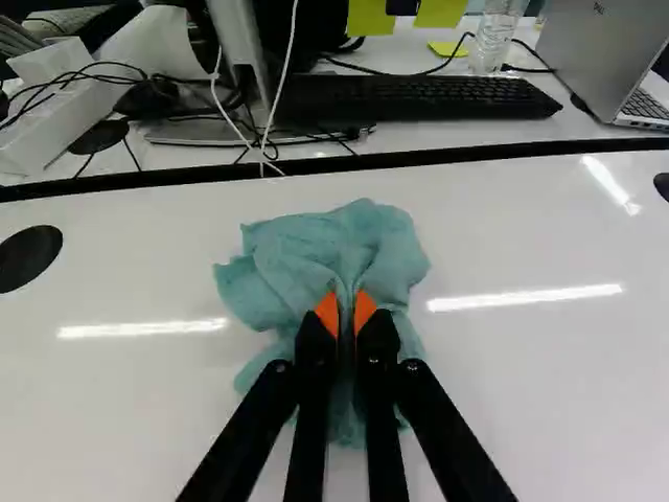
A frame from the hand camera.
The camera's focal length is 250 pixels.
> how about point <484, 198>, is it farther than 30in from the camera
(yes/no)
No.
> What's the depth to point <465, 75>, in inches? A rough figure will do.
17in.
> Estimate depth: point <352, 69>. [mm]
494mm.
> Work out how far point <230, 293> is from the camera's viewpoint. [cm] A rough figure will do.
21cm.
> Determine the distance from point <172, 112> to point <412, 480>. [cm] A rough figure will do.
51cm.
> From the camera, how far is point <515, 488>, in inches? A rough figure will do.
6in.
